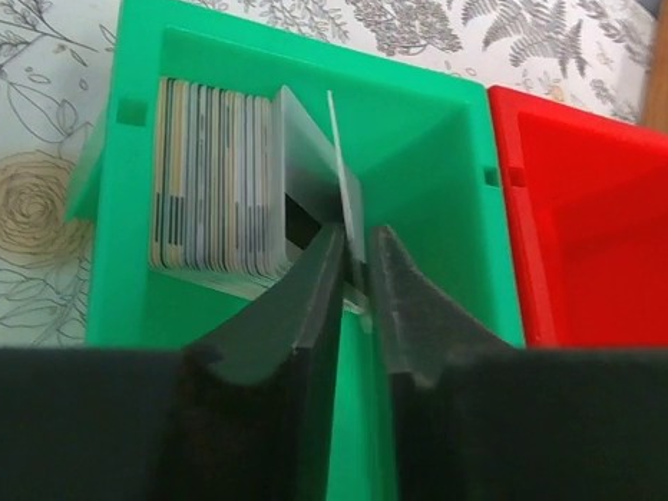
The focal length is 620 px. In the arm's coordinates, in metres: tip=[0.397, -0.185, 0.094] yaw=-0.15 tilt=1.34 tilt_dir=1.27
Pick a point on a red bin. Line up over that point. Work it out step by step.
Red bin: pixel (611, 221)
Where the gripper would land: (227, 305)
Offset right in the image ≈ 0.171 m
Offset up in the image ≈ 0.052 m
Image right, in the arm's axes = (cos(yaw), sin(yaw)) = (cos(-0.15), sin(-0.15)) = (0.989, -0.149)
Image up, in the arm's axes = (-sin(yaw), cos(yaw)) = (0.149, 0.989)
Move = offset right × image right + offset up × image up = 0.171 × (0.989, -0.149) + 0.052 × (0.149, 0.989) = (0.177, 0.026) m
Goal = tip + move = (0.397, -0.185) + (0.177, 0.026) = (0.574, -0.159) m
Distance to move = √(0.177² + 0.026²) = 0.179 m
Lined up to begin with (within 0.02 m)? 0.179 ≥ 0.02, so no
